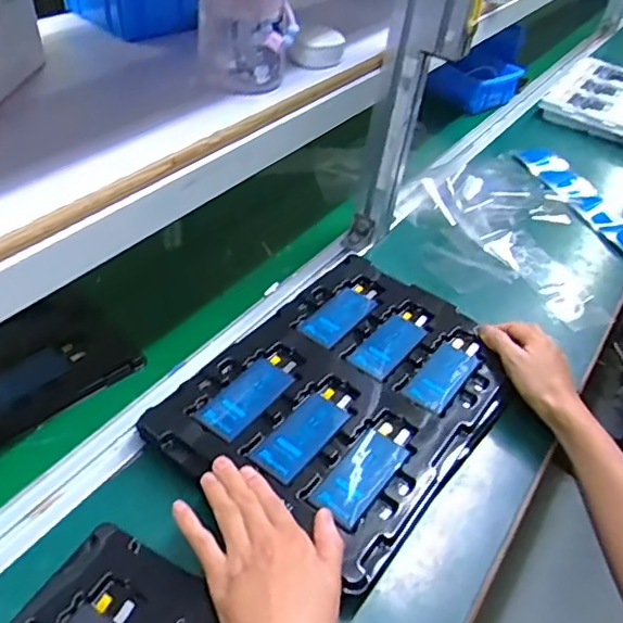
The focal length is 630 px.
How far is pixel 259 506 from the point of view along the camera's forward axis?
46.3 cm

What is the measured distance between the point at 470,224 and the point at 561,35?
915mm

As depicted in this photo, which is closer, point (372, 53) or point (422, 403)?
point (422, 403)

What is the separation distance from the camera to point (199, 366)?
0.59 metres

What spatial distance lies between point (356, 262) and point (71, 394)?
34.4cm

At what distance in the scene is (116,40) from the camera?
632 millimetres

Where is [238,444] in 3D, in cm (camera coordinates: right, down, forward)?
(-6.2, 11.2, 52.9)

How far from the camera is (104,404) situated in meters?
0.59

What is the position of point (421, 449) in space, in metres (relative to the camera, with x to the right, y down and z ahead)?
(0.095, 0.120, 0.544)

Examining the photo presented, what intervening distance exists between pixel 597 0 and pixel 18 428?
57.46 inches

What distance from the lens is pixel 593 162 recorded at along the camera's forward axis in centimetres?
122.2

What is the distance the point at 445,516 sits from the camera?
52.8 cm

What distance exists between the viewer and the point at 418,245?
786 millimetres

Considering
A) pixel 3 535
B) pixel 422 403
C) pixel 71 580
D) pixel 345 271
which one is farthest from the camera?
pixel 345 271

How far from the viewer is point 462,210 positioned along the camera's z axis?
0.81 m

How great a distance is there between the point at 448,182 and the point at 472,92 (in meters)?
0.35

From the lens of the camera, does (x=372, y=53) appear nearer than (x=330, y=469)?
No

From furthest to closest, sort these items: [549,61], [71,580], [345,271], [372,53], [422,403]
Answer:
[549,61]
[345,271]
[372,53]
[422,403]
[71,580]

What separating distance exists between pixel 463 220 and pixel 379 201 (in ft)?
0.40

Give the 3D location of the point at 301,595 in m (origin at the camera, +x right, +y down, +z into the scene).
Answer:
(-0.007, 0.184, 0.407)

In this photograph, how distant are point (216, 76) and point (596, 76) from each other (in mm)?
925

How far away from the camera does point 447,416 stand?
1.897 feet

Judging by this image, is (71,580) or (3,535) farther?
(3,535)
